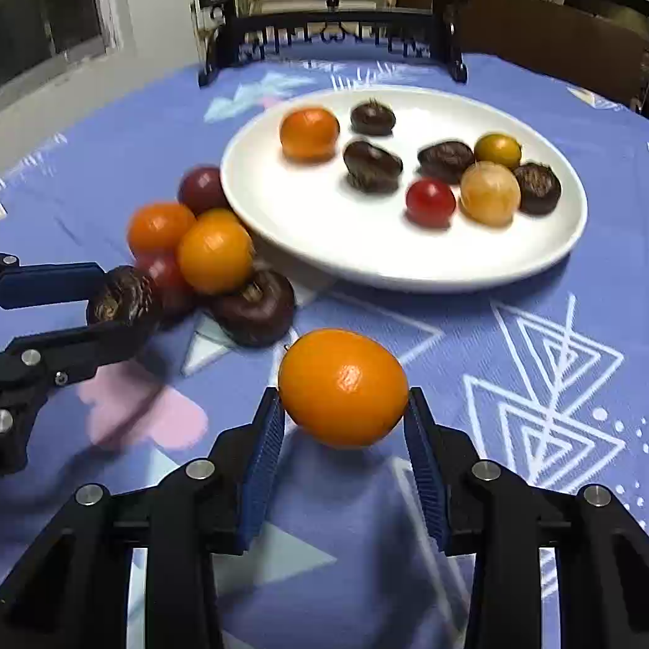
How wide is the orange fruit from the gripper's point of view? Give it in centimetres.
=> 4.0 centimetres
How far does the camera sit from the orange fruit? Give it in centimetres.
=> 10.2 centimetres
